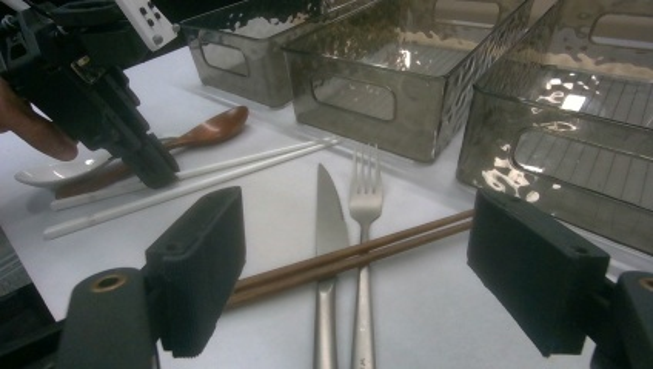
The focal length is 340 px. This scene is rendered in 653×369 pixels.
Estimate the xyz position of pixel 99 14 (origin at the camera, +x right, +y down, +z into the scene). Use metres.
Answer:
(-0.130, -0.098, 0.191)

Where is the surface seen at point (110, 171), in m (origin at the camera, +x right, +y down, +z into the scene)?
(-0.195, -0.012, 0.300)

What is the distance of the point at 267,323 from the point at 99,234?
157mm

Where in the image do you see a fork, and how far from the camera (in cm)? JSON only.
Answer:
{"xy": [365, 208], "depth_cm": 24.3}

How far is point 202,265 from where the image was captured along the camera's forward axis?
0.219 feet

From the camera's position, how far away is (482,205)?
92mm

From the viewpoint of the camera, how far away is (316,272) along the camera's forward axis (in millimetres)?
195

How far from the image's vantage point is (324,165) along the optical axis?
0.948 ft

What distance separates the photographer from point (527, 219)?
0.08 m

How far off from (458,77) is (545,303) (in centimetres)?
20.7

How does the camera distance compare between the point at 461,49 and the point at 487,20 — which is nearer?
the point at 487,20

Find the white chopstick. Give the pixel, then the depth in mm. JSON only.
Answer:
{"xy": [224, 163], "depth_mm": 300}

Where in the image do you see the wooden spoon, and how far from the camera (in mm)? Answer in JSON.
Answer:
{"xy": [205, 129], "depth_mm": 325}

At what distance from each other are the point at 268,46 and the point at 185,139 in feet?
0.40

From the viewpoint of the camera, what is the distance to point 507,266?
8.4 centimetres

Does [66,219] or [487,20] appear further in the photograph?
[487,20]

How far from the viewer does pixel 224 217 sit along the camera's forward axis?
7.9 cm

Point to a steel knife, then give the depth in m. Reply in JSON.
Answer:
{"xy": [331, 223], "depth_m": 0.234}

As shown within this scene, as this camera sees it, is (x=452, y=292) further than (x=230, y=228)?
Yes

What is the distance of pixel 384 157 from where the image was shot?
11.40 inches

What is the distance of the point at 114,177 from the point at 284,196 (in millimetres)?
161
